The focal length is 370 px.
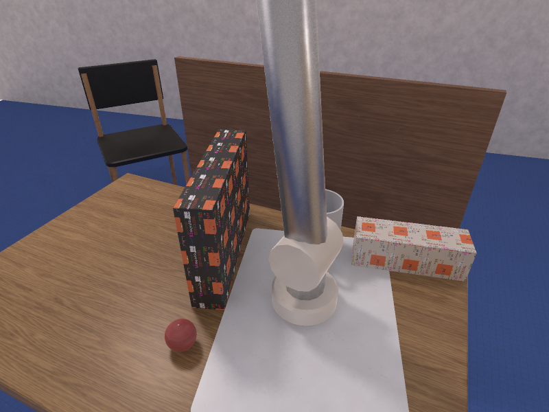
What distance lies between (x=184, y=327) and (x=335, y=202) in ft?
1.119

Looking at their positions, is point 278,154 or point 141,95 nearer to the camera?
point 278,154

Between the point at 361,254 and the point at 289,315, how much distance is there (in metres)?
0.182

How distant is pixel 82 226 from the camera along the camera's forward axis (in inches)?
30.23

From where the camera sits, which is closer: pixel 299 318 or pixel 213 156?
pixel 299 318

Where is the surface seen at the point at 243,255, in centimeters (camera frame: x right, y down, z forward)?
(-5.9, 9.3, 69.3)

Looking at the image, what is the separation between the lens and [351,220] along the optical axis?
3.560 ft

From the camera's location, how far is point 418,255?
62.5 cm

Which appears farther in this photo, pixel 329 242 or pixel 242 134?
pixel 242 134

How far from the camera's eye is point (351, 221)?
108.7cm

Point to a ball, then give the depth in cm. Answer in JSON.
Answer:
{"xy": [180, 335], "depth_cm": 49.9}

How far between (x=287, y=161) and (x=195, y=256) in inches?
7.83

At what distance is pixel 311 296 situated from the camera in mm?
552

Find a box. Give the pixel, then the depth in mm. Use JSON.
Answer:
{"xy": [413, 248], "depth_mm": 619}

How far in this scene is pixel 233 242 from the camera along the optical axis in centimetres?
63.2

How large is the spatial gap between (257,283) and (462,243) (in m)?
0.354

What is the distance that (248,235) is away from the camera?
2.439ft

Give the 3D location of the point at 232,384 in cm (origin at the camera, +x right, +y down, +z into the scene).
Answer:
(-5.6, 23.4, 48.1)

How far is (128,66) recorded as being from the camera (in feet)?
6.788
